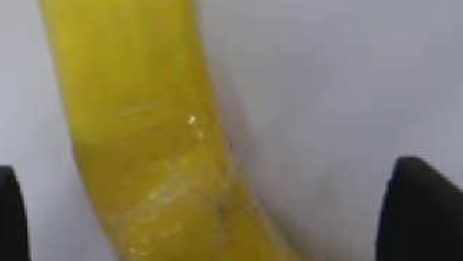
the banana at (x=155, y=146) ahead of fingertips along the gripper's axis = 0.016m
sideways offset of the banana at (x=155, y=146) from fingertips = left 0.009m
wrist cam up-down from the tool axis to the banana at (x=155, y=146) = up 0.006m
